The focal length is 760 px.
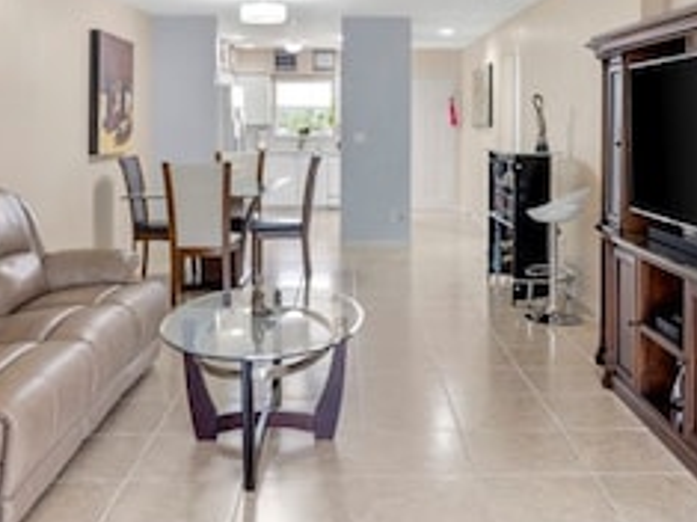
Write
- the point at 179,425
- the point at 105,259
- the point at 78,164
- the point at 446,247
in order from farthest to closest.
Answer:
the point at 446,247, the point at 78,164, the point at 105,259, the point at 179,425

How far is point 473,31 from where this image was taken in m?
8.95

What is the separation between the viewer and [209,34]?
796cm

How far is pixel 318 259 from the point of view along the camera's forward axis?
7917mm

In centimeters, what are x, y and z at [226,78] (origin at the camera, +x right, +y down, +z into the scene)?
(-160, -248, 992)

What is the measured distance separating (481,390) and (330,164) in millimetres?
7774

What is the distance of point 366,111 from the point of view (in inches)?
328

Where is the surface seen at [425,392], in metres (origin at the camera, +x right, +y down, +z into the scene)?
(0.41, 0.65, 4.14)

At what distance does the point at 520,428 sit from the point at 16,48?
3786mm

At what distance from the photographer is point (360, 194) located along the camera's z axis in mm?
8584

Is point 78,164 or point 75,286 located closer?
point 75,286

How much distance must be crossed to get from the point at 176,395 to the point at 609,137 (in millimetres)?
2704

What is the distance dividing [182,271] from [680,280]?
148 inches

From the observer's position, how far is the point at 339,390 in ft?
11.5

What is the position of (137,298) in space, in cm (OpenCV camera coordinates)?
(-109, 15, 409)

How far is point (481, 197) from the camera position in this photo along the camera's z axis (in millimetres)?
9429

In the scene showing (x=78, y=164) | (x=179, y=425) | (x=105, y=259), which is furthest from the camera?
(x=78, y=164)

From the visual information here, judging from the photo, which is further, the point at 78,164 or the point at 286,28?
the point at 286,28

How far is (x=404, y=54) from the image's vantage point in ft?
26.9

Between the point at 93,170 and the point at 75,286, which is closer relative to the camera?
the point at 75,286

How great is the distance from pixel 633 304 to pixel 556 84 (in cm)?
309

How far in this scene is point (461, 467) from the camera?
129 inches

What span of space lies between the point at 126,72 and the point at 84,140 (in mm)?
1040
